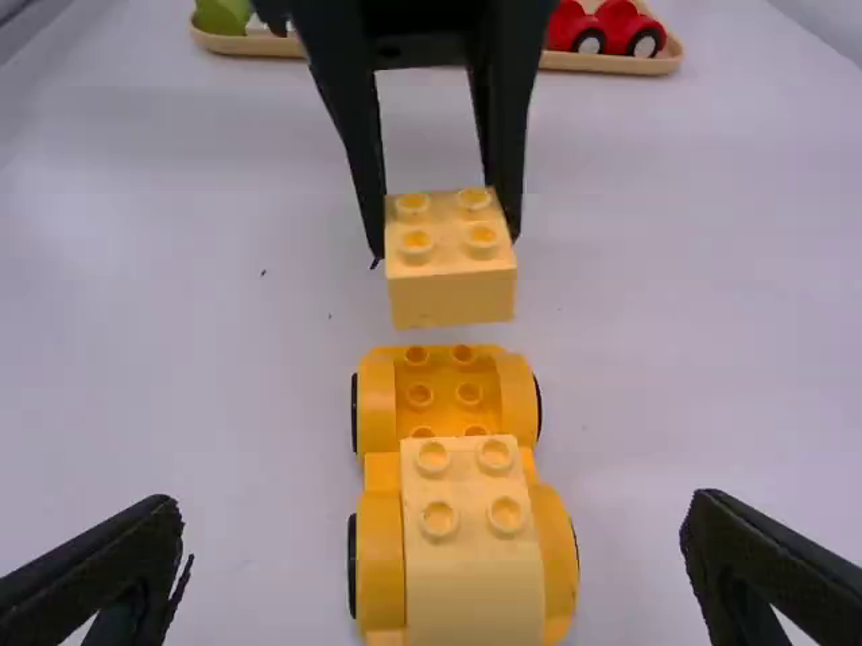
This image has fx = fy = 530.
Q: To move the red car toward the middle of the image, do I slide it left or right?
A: left
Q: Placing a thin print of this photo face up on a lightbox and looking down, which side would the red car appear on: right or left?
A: right
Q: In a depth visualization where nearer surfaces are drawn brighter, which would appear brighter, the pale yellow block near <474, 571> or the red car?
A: the pale yellow block
